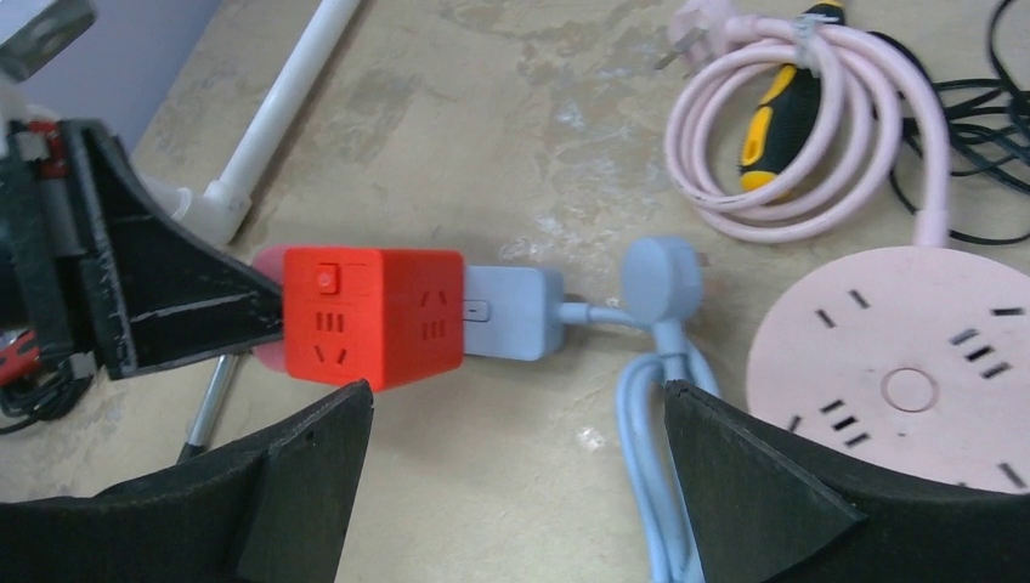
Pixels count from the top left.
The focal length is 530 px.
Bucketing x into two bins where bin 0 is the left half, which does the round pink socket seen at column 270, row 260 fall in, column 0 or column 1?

Column 0

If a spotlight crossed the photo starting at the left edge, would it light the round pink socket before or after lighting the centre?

Before

